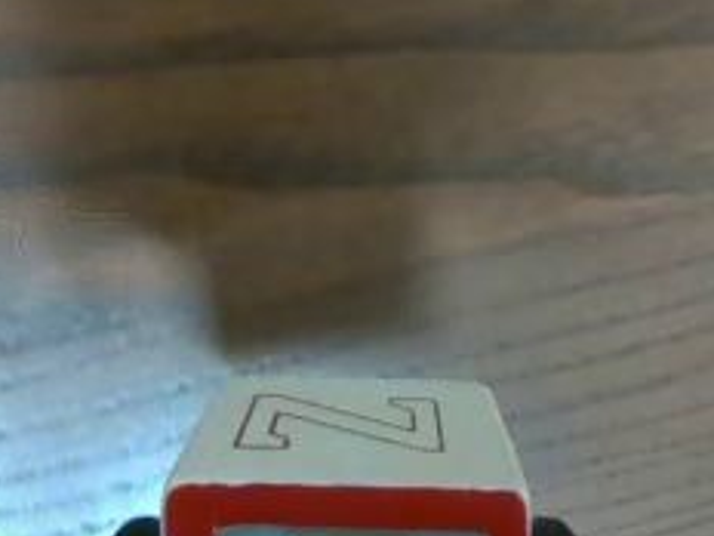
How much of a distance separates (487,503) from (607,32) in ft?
0.253

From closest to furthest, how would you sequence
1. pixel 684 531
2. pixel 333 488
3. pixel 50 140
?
pixel 333 488
pixel 50 140
pixel 684 531

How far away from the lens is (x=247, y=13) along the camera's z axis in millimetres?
127

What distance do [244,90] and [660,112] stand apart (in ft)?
0.189

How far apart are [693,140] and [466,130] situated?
0.033 m

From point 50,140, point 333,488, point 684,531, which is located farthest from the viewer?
point 684,531

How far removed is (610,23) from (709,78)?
0.055 feet

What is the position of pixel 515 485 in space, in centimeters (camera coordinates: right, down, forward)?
(1.3, 1.8, 8.4)

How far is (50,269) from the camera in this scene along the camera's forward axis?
0.131 metres

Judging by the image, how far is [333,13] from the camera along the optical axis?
0.129 metres

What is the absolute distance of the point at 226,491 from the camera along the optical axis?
0.082 meters

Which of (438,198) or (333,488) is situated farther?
(438,198)

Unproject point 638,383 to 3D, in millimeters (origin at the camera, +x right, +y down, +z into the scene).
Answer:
(41, 17, 148)

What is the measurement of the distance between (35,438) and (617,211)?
8.6 cm

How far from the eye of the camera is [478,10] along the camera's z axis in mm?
132

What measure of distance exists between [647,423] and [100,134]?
8.9 cm

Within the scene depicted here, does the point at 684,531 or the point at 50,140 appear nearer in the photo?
the point at 50,140

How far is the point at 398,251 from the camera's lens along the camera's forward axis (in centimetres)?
13.8

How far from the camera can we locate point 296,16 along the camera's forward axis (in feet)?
0.421

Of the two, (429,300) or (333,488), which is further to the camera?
(429,300)

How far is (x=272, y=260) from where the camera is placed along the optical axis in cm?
13.5

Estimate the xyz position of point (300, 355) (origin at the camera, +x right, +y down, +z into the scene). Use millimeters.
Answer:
(-8, 12, 139)

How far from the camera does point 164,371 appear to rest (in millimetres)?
137
